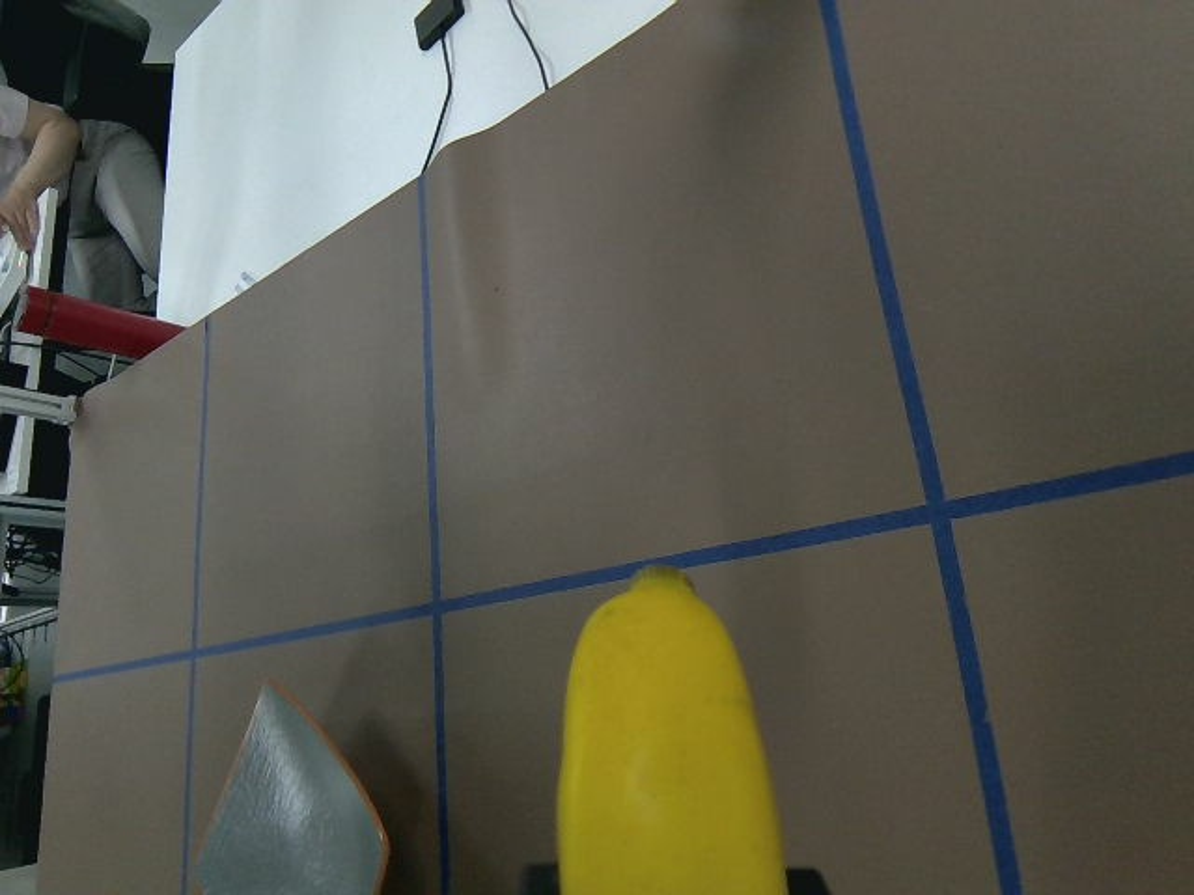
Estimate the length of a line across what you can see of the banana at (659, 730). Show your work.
Actual size ≈ 3.4 cm
Edges: (564, 730), (758, 730)
Apparent size = 758 − 564 = 194 px
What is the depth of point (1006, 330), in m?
0.443
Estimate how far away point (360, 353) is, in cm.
81.9
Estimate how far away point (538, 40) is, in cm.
89.4
